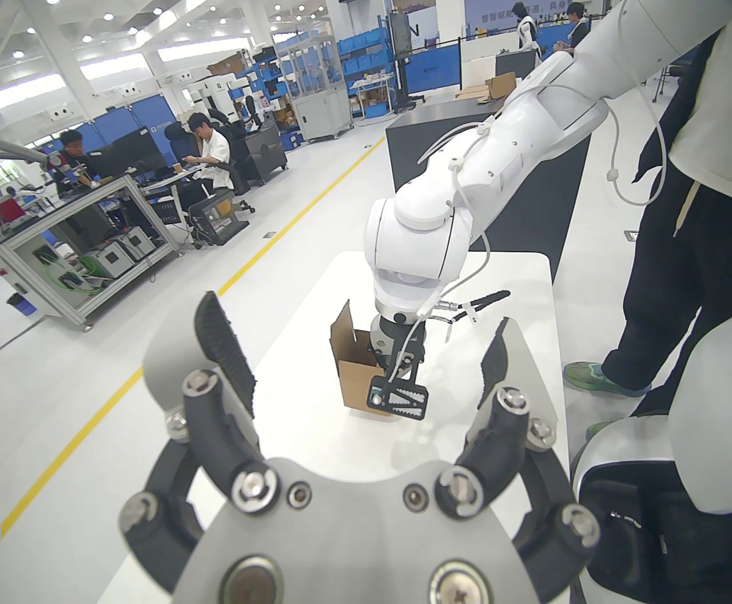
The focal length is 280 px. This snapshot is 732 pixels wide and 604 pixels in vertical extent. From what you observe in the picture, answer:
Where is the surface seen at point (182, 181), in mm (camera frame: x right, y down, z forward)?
(-1845, -1312, 2821)

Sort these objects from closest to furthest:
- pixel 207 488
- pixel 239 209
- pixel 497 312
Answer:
1. pixel 207 488
2. pixel 497 312
3. pixel 239 209

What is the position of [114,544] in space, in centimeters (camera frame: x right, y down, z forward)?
(-102.1, 101.0, 102.2)

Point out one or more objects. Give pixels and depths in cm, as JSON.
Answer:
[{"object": "carton", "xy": [357, 378], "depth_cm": 42.0}, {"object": "black cabinet", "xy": [538, 207], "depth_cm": 110.0}]

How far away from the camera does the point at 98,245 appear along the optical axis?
2530 millimetres

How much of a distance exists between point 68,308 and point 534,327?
10.631 ft

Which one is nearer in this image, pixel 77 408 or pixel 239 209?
pixel 77 408

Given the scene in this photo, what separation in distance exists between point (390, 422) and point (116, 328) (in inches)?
106.38

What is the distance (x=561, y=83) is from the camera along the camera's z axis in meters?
0.318

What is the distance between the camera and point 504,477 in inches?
2.58

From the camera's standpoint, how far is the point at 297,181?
393.1 cm

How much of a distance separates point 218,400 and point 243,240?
10.109 feet

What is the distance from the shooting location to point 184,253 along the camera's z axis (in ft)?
9.792

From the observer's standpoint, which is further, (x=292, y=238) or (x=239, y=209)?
(x=239, y=209)

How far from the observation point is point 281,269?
87.65 inches

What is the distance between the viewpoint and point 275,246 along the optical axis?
100.81 inches

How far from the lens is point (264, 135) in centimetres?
410.8

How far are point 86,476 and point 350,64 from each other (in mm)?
7162
